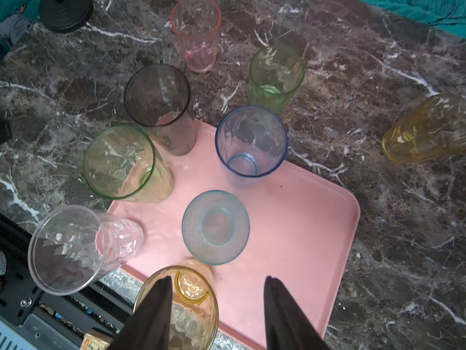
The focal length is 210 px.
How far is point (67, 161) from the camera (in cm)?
39.5
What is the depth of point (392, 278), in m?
0.331
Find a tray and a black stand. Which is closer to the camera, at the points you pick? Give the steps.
Tray: at (303, 211), depth ≈ 35.5 cm
Black stand: at (66, 8), depth ≈ 45.4 cm
Compare the depths: 35.5 < 45.4
Closer to the camera: tray
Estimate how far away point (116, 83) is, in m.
0.431
